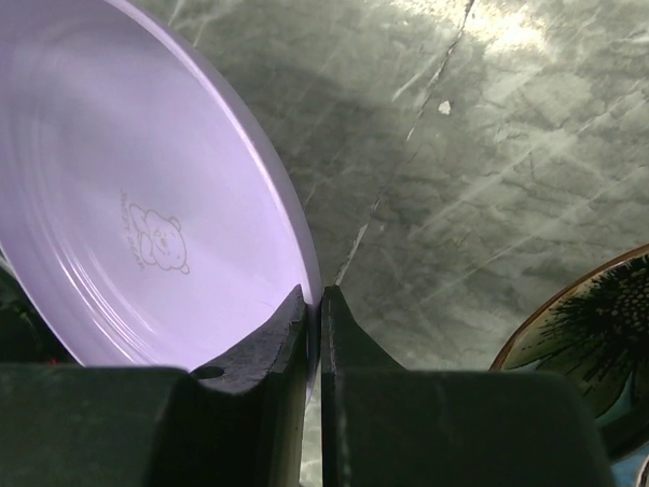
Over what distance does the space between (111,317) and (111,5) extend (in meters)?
0.158

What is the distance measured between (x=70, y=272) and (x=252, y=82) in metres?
0.140

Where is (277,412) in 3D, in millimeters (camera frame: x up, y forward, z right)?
(-25, 62, -7)

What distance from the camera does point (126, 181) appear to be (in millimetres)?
183

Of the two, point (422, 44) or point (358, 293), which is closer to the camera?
point (422, 44)

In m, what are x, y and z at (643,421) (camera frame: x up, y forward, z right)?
(-0.059, 0.138, 0.106)

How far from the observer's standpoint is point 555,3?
5.81 inches

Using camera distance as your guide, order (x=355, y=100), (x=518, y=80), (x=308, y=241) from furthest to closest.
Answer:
(x=355, y=100)
(x=518, y=80)
(x=308, y=241)

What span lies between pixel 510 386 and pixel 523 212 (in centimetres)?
15.7

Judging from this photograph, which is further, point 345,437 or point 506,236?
point 506,236

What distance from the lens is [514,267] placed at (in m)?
0.180

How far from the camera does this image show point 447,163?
0.594 feet

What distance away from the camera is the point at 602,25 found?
143 mm

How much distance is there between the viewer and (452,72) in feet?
0.559

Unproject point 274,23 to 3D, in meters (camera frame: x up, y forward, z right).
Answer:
(0.106, 0.202, -0.024)

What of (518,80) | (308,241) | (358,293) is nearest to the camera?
(308,241)

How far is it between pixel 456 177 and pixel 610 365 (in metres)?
0.090

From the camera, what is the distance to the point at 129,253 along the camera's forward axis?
0.203m

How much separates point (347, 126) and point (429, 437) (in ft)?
0.597

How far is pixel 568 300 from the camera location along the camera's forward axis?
131 millimetres

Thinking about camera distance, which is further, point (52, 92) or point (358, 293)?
point (358, 293)

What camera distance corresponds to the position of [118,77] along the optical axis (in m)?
0.156

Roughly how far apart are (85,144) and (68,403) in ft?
0.602
